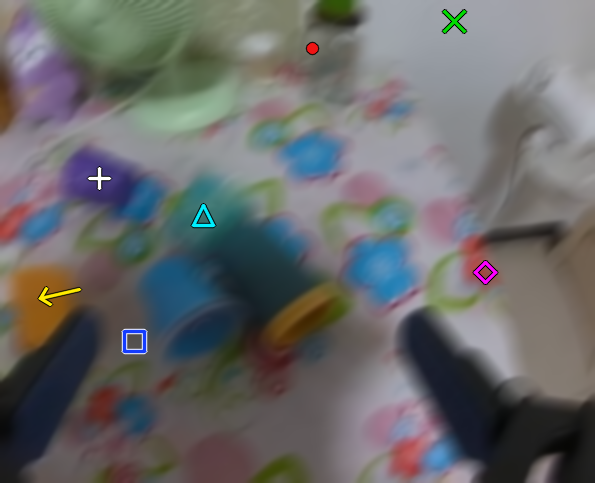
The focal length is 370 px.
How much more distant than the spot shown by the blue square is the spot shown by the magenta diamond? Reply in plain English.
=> Estimated 4.9 cm.
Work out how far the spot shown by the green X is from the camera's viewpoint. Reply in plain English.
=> I'd say 52.6 cm.
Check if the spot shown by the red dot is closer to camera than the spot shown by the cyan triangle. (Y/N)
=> N
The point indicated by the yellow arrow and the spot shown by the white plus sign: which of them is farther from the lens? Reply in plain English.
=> The spot shown by the white plus sign, by depth.
